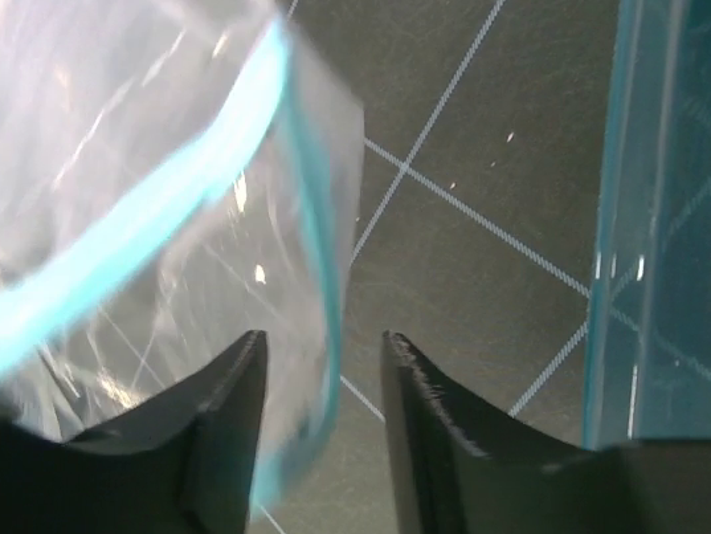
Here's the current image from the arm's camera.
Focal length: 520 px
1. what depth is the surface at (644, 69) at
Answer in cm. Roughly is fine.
It's roughly 19 centimetres from the lens.
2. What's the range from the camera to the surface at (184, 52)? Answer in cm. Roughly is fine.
It's roughly 31 centimetres from the lens.
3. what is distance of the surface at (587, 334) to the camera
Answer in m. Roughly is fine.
About 0.21 metres from the camera.
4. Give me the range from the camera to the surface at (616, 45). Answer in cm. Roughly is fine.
It's about 20 centimetres away.
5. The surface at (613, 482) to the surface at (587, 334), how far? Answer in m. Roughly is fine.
About 0.19 metres apart.
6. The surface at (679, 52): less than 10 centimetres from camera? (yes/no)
No.
